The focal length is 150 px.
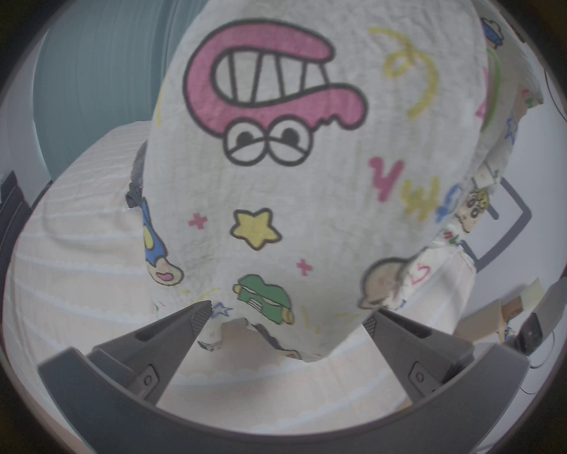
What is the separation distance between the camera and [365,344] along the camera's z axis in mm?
186

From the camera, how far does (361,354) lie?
0.175m

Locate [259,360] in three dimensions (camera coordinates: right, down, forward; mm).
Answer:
(-30, 168, 154)

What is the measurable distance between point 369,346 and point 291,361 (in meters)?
0.129

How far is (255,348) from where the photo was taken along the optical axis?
0.164 meters

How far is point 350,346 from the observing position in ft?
0.601

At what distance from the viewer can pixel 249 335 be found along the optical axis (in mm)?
173

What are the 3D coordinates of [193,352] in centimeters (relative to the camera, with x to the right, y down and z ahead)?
(-11.3, 15.8, 14.0)

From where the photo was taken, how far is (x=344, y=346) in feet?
0.596

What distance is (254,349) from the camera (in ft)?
0.532

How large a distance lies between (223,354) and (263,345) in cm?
5.2

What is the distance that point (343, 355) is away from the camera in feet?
0.567

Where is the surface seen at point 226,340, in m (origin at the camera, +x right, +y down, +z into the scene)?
(-0.073, 0.145, 0.163)

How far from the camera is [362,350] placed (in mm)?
179
